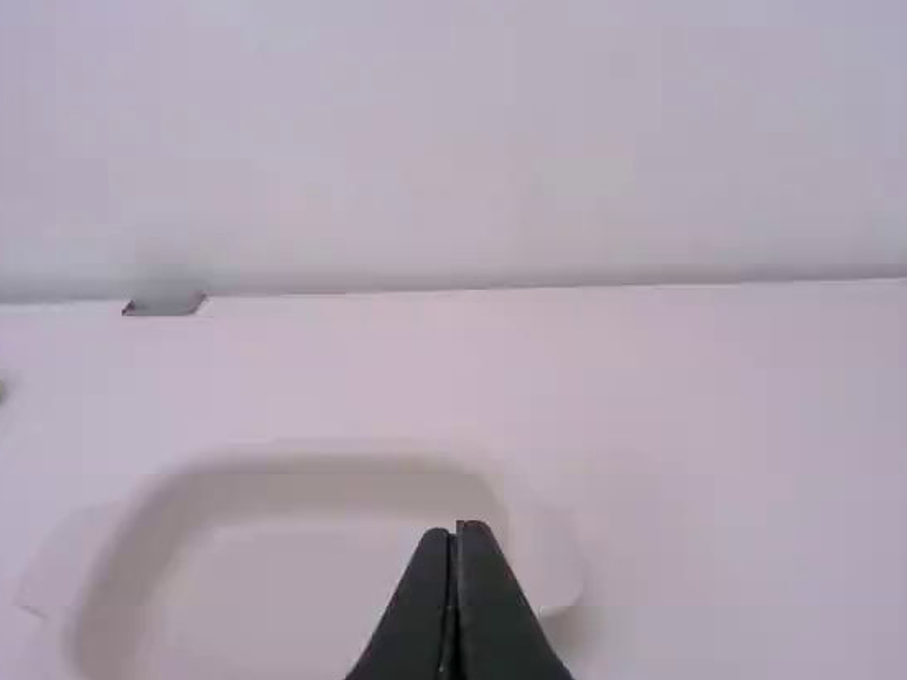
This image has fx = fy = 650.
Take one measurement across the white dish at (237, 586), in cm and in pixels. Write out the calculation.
Actual size ≈ 20.2 cm
Edges: (48, 669), (509, 482)
Size in the image = √((509 − 48)² + (669 − 482)²) = 497 px
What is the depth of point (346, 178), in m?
0.55
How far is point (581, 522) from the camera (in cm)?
34.6
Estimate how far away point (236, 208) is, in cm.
56.2
